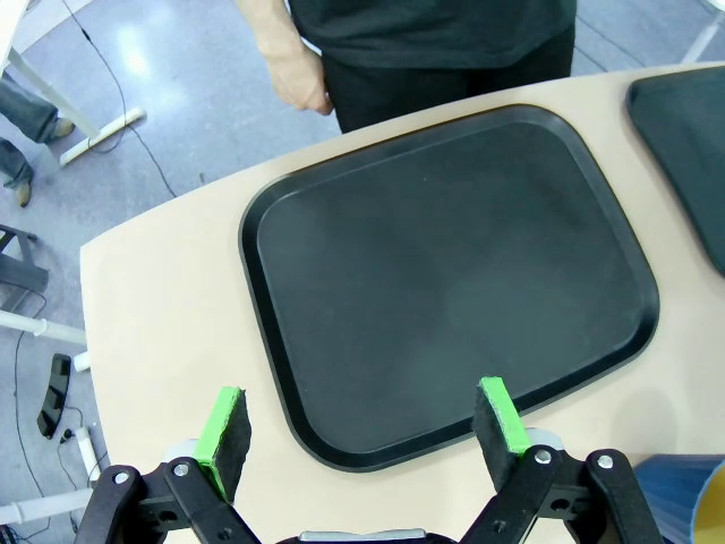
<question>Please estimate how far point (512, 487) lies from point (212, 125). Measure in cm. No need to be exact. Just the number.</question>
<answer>166</answer>
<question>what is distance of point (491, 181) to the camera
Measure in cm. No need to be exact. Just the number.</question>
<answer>36</answer>
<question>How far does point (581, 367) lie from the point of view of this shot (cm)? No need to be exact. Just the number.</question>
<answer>31</answer>
